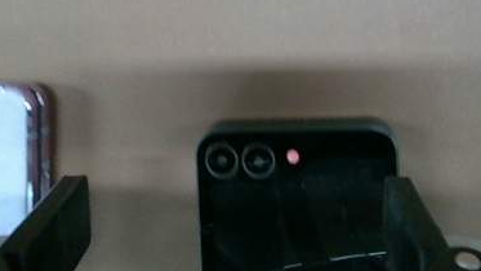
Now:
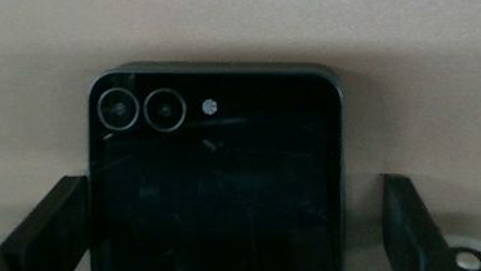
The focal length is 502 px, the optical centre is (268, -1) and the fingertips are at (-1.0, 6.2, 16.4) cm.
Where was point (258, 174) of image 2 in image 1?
[332, 206]
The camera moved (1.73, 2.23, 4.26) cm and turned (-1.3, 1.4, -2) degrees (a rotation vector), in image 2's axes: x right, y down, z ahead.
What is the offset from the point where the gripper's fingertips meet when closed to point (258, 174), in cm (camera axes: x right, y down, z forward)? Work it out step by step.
In image 1: (332, 206)
Lens distortion: small
With the camera's turn undone = (332, 206) rotated by (1.3, -1.4, 2) degrees = (312, 194)
Disparity in x = 312 - 258 = 54 px
Pixels from centre = 312 - 268 = 44 px
Depth = (focal length * move right - pixels from centre * move ahead) / disparity = (502 * 1.73 - 44 * 4.26) / 54 = (868.46 - 187.44) / 54 = 681.02 / 54 = 12.6 cm
Right of the camera = (x - centre x) * depth / focal length = (258 - 268) * 12.6 / 502 = -0.3 cm
Down from the camera = (y - centre y) * depth / focal length = (174 - (-1)) * 12.6 / 502 = 4.4 cm
From the fingertips = (right, down, depth) - fingertips = (-0.3, 4.4, 12.6) - (-1.0, 6.2, 16.4) = (0.7, -1.8, -3.8) cm
Between the fingers? no
